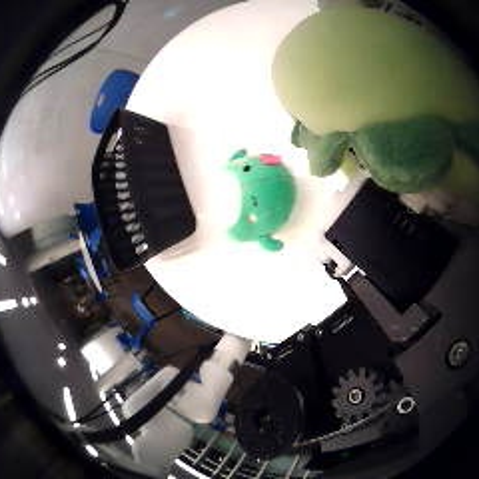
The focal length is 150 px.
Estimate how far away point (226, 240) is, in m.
0.318
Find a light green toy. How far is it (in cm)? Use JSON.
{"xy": [266, 184], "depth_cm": 16.9}
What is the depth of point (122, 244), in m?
0.374
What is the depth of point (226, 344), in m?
0.380
